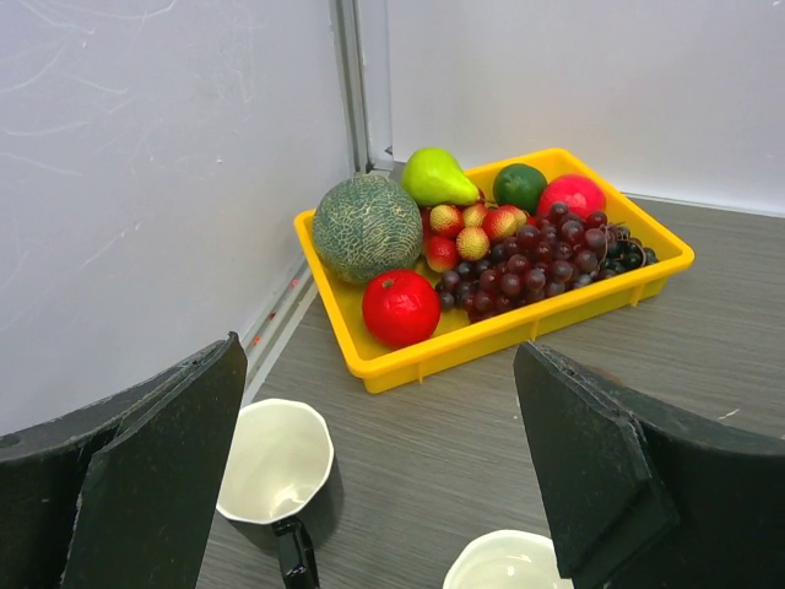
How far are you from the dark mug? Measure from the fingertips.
10.7 inches
